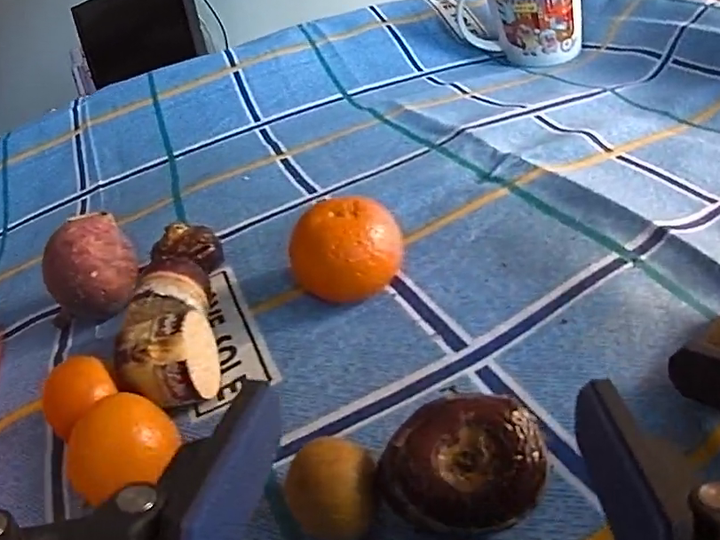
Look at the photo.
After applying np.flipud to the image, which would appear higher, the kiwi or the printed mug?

The kiwi.

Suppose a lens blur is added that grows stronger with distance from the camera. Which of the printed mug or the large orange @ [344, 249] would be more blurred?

The printed mug.

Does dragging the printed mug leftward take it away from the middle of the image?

No.

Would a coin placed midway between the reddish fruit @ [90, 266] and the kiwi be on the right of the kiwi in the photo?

No.

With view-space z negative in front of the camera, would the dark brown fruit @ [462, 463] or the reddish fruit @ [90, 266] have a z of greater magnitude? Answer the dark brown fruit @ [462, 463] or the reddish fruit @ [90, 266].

The reddish fruit.

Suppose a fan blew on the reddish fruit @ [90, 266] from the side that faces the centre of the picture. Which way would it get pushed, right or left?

Left.

